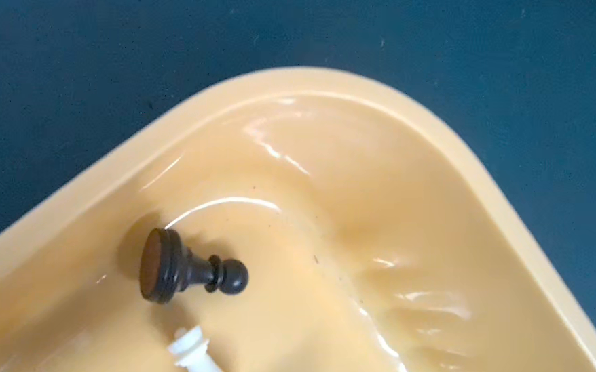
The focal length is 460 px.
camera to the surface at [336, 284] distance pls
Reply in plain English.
The camera sees the surface at [336, 284] at a depth of 6.2 in.
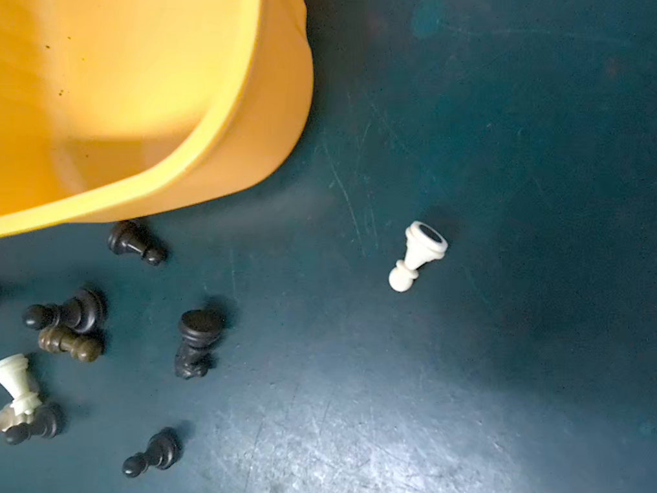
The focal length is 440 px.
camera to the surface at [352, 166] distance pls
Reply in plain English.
The camera sees the surface at [352, 166] at a depth of 7.1 in.
